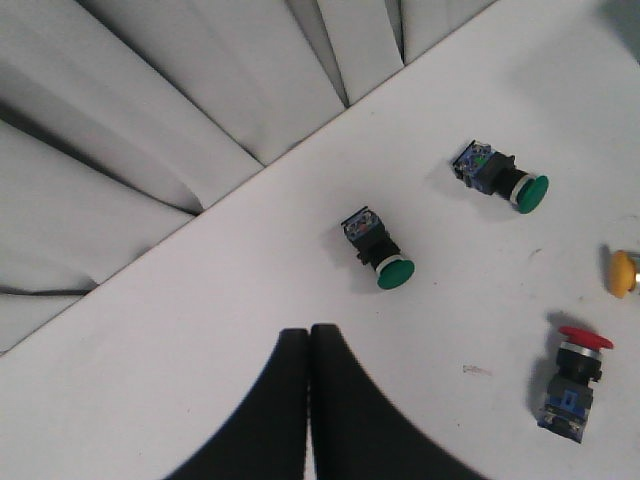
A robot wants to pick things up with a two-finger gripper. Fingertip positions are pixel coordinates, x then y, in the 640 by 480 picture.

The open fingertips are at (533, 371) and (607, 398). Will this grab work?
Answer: Yes

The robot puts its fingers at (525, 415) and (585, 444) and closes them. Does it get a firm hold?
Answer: Yes

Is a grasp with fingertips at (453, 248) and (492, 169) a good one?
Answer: No

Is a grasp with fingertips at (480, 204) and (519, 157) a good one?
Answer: Yes

